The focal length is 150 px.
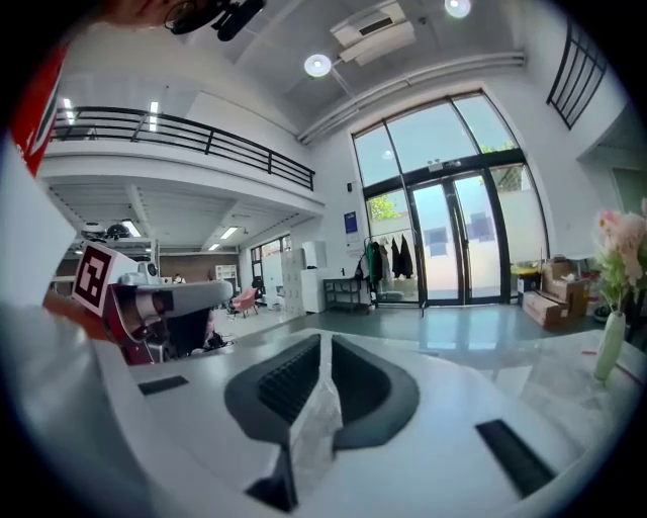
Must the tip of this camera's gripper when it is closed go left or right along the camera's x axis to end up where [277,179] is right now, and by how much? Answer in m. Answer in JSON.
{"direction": "left", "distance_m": 0.936}

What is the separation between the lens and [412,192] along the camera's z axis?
8.777 feet

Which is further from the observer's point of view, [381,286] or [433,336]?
[381,286]

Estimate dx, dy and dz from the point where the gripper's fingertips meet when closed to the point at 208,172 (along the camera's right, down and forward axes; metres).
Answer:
(-1.756, -1.369, 1.673)

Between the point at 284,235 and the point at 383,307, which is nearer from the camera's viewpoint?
the point at 383,307

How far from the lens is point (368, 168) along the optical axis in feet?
10.525

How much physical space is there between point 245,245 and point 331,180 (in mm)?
4604

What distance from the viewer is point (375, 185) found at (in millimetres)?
3077

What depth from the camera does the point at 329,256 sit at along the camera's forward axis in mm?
3604

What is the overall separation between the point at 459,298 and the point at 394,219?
6.554 feet

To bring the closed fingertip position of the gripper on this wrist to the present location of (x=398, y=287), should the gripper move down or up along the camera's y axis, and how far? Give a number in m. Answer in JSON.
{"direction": "down", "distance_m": 0.528}

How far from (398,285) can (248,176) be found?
349.2 centimetres

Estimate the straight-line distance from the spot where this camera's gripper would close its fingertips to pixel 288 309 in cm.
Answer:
424.3

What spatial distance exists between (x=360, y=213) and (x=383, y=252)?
98.5cm

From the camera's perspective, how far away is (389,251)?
9.120 ft

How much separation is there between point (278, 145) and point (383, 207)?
115.19 inches

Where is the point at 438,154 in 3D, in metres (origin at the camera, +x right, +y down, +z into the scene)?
(2.246, -2.107, 2.271)

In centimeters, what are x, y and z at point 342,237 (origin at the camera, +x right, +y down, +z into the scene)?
(36.8, -50.2, 336.7)

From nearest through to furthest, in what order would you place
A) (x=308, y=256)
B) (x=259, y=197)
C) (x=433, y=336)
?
(x=433, y=336)
(x=259, y=197)
(x=308, y=256)

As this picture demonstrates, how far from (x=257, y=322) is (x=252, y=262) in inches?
124.84

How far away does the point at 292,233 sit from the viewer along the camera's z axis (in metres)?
4.410

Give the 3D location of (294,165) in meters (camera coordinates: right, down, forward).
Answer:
(-0.765, -2.326, 3.372)

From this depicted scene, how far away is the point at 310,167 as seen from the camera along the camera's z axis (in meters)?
3.847

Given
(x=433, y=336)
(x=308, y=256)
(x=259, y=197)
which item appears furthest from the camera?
(x=308, y=256)

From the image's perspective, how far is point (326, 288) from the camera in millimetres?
3548

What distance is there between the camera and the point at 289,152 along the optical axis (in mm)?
3355

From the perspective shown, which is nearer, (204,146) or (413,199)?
(204,146)
